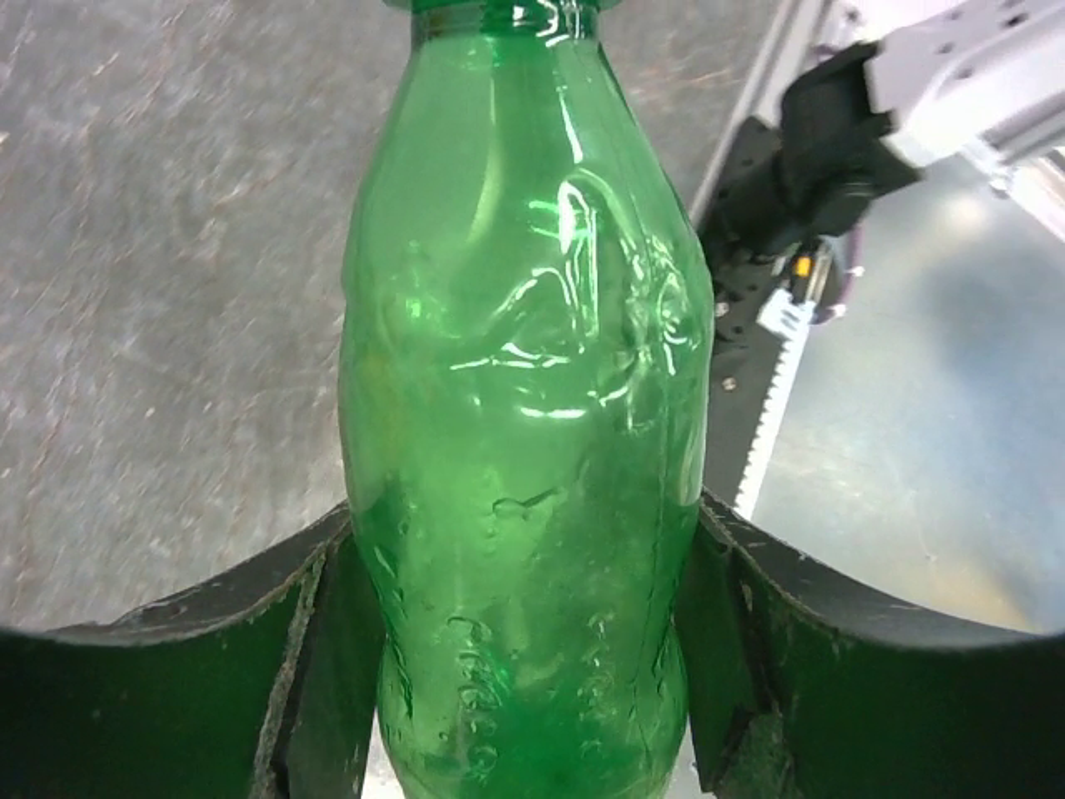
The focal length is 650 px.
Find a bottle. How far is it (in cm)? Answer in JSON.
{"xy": [530, 320], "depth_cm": 8.8}
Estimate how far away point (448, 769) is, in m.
0.10
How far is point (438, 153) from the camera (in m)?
0.09
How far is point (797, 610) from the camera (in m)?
0.07
